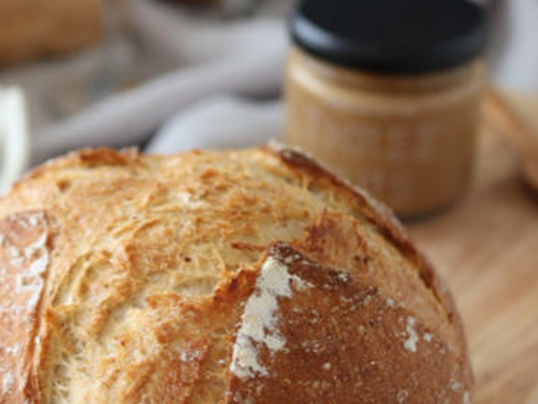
In this picture, how far from the camera is the black jar lid (cm)?
Answer: 65.5 centimetres
what is the distance from camera to the glass stem near (113, 25) minus the distance to the glass jar near (390, 88)
Measure in cm.
Answer: 18.4 centimetres
Give an estimate of the distance between the glass jar near (390, 88) and the black jar lid near (388, 26). Measure in cm.
Answer: 2.3 centimetres
